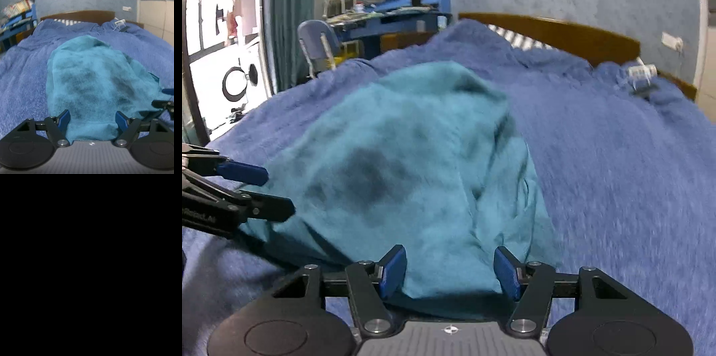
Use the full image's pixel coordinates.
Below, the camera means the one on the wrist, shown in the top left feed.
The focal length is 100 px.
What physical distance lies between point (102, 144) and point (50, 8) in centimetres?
214.4

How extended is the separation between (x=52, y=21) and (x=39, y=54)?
1.012 meters

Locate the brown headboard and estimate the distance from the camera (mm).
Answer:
(78,14), 1475 mm

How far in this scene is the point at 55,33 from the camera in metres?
1.156

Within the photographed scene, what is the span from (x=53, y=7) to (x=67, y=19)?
1.350 ft

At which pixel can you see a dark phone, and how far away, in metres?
(124, 28), 1.078 metres

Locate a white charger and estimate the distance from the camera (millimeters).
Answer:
[118, 22], 1208 millimeters

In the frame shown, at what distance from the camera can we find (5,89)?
1.159ft

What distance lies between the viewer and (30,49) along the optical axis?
72.6 cm

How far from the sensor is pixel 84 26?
136.8 centimetres

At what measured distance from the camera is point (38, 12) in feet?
4.453

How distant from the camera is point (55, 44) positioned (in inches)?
31.46

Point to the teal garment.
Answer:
(89, 80)

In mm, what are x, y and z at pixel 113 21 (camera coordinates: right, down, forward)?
(421, -1057, 1311)

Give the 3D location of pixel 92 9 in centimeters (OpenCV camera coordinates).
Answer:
(9.3, -147.3, 146.8)

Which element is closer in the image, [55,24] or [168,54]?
[168,54]

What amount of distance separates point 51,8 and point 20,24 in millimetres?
678

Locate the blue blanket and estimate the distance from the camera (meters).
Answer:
(15, 87), 0.354 meters

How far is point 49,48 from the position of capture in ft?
2.442

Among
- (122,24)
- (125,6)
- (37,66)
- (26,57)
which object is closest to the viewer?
(37,66)

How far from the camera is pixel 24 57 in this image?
0.638m

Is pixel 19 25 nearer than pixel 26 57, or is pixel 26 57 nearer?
pixel 26 57
